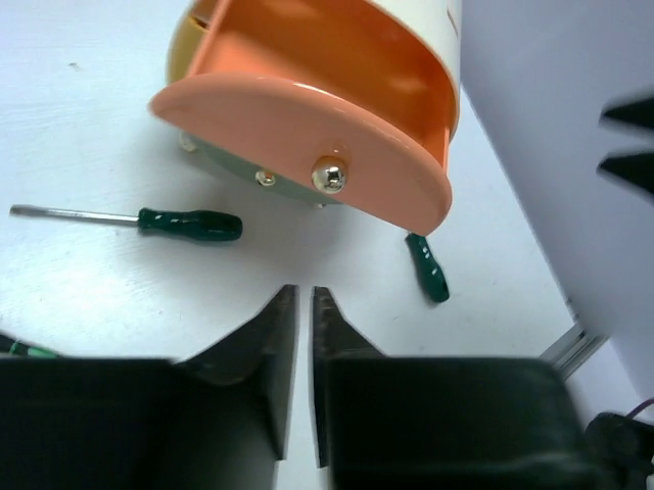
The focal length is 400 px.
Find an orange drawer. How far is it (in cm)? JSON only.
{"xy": [308, 112], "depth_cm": 21.0}
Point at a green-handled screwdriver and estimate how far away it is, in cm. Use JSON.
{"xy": [190, 223], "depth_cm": 38.5}
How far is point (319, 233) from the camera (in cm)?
47.8
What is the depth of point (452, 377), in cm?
3.4
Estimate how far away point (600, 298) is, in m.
0.680
